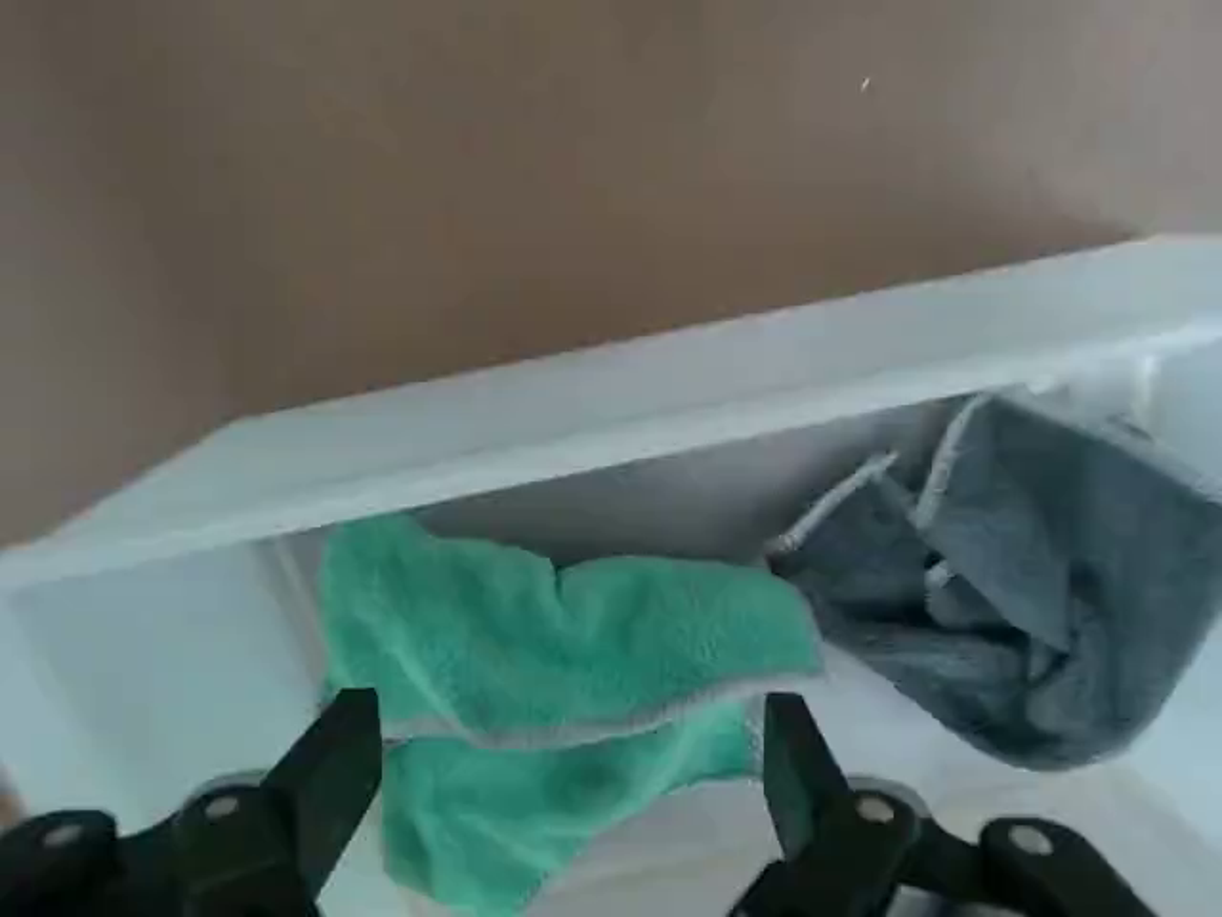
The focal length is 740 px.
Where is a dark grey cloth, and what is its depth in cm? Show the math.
Location: (1037, 597)
Edges: (881, 460), (1176, 680)
Apparent span = √((1176 − 881)² + (680 − 460)²) = 368 px
Physical span ≈ 11.7 cm
Depth = focal length × physical span ÷ apparent span = 740 × 11.7 ÷ 368 = 23.5 cm
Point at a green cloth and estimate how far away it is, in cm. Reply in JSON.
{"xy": [558, 698], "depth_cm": 19.6}
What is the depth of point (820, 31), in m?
0.191
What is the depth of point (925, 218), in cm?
21.5
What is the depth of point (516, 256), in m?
0.205
